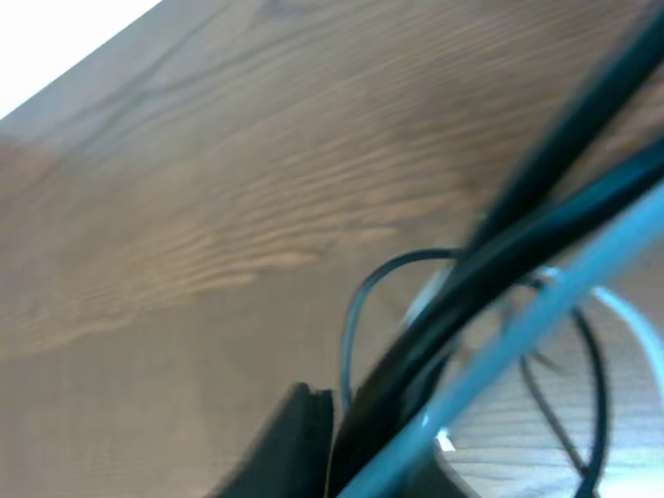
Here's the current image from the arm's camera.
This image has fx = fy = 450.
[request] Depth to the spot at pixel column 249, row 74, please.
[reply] Roughly 43.2 centimetres from the viewpoint.
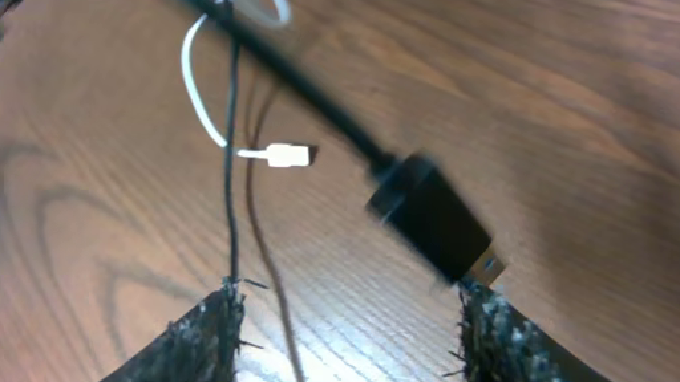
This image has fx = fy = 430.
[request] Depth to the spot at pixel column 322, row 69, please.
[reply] Roughly 28.4 centimetres from the viewpoint.
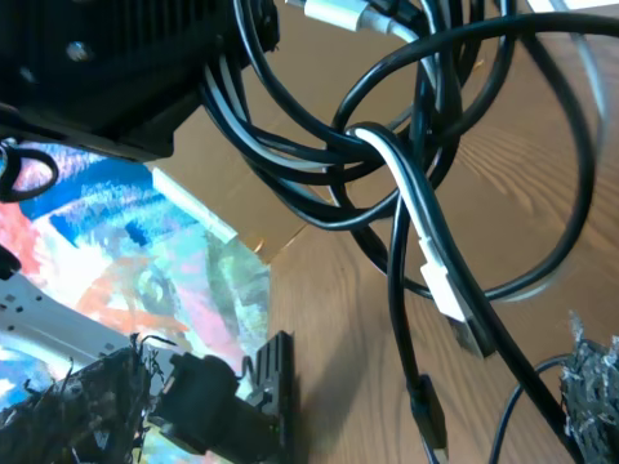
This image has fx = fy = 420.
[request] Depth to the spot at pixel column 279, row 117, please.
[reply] Roughly 91.0 centimetres from the viewpoint.
